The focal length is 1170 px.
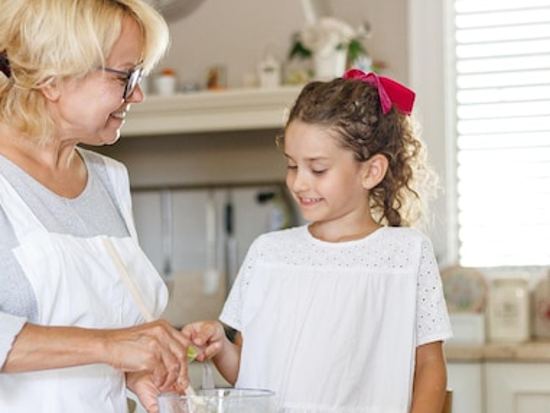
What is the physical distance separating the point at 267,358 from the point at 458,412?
1.58 metres

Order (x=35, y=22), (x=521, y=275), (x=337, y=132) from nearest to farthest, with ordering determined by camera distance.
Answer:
(x=35, y=22), (x=337, y=132), (x=521, y=275)

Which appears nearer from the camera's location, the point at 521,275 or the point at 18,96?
the point at 18,96

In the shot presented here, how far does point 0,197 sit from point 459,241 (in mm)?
2480

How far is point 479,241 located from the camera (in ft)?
12.8

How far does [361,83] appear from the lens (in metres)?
2.12

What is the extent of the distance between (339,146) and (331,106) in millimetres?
73

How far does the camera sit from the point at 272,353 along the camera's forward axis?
6.55ft

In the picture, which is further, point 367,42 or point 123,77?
point 367,42

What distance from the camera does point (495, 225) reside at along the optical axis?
153 inches

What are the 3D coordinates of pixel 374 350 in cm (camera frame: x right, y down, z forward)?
(17, 24, 198)

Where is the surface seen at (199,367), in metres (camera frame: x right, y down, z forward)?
(-0.23, 0.49, 3.55)

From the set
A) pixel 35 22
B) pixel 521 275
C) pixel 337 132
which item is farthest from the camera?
pixel 521 275

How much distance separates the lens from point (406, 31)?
401 centimetres

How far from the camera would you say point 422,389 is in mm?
1912

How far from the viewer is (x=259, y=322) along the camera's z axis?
79.7 inches

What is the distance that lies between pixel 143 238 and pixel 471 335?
1310 mm

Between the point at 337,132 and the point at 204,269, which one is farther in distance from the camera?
the point at 204,269

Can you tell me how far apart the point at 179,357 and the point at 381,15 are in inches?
105

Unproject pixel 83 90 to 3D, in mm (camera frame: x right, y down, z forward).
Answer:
(-291, -176, 1769)

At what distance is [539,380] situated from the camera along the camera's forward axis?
11.3 feet

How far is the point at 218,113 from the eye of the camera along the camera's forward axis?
12.8ft

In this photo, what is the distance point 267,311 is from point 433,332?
0.95ft
